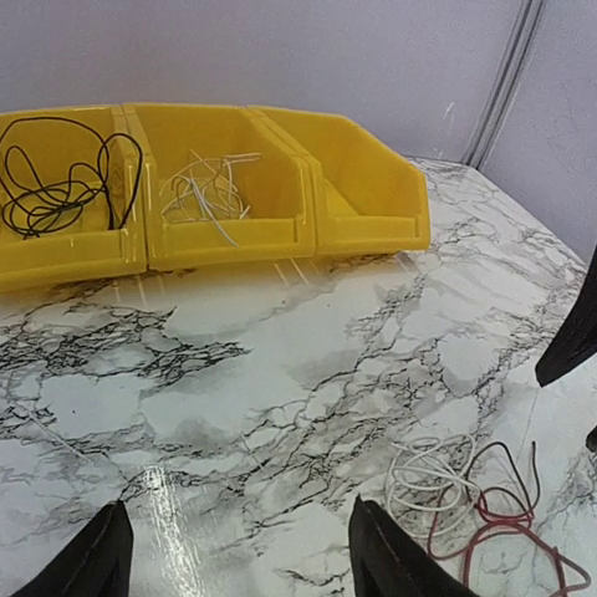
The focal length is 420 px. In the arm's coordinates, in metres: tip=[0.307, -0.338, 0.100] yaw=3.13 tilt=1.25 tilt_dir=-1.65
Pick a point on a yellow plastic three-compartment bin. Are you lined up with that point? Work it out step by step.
Yellow plastic three-compartment bin: pixel (276, 230)
Where the gripper would land, going straight down: (202, 581)
Error right in the image ≈ 0.039 m
Error up in the image ≈ 0.213 m
Image right, in the arm's axes = (cos(yaw), sin(yaw)) = (cos(3.13), sin(3.13)) = (-1.000, 0.012)
Image up, in the arm's axes = (-sin(yaw), cos(yaw)) = (-0.012, -1.000)
Move = error right · image right + error up · image up = 0.039 · (-1.000, 0.012) + 0.213 · (-0.012, -1.000) = (-0.042, -0.213) m
Goal = tip + move = (0.307, -0.338) + (-0.042, -0.213) = (0.265, -0.551) m
Distance to move = √((-0.042)² + (-0.213)²) = 0.217 m
Lined up (within 0.02 m)? 0.217 ≥ 0.02, so no
